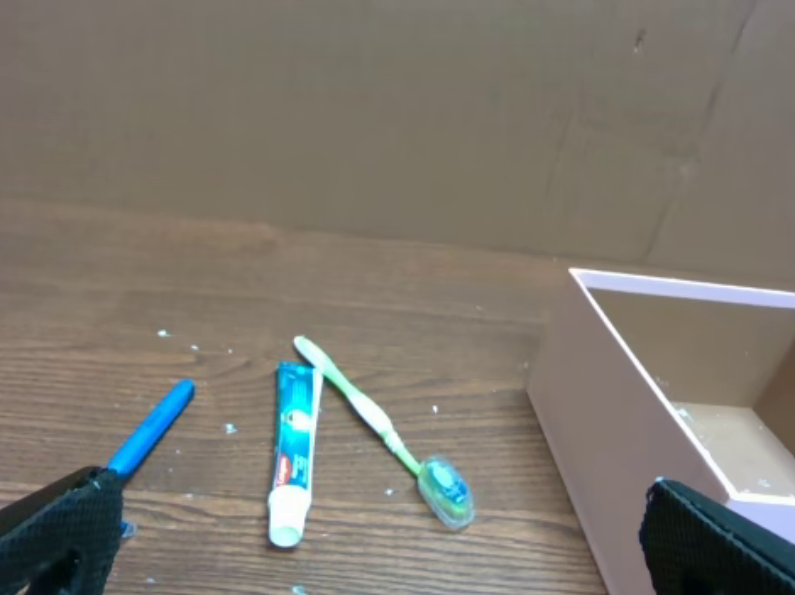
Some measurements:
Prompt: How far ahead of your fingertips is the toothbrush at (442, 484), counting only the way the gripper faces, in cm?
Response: 15.4 centimeters

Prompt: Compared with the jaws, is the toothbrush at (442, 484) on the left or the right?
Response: Right

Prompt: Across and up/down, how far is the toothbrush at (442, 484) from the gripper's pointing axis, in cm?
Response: Right 3.4 centimeters, down 14.6 centimeters

